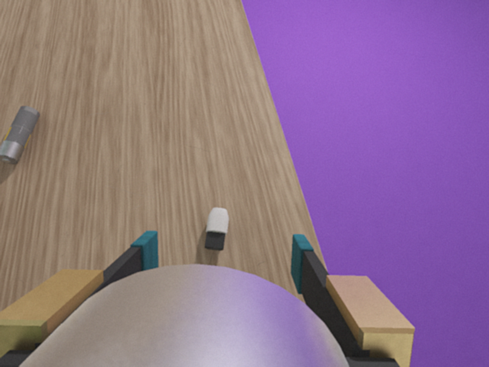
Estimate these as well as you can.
Question: What is the distance between the camera and the battery seen at x=18, y=134 in cm?
Answer: around 21.5 cm

Question: Is the separation between the point at x=158, y=206 and the tool tip below 4 cm? Yes or no?
Answer: no

Question: Is the arm lined up on the plug seen at x=216, y=229, give or take 2.1 cm? Yes or no?
Answer: yes

Question: distance left right from fingers to the battery seen at x=18, y=134 in cm?
Answer: 17.1 cm left

Question: Tell me the distance between the camera and the plug seen at x=216, y=229. (Unit: cm)
Answer: around 19.4 cm

Question: Lateral shift needed to align the end effector with the point at x=251, y=248 in cm?
Answer: 1.7 cm right

Question: Do you know how far the fingertips are from the point at x=260, y=180 in cm?
Answer: around 8.4 cm

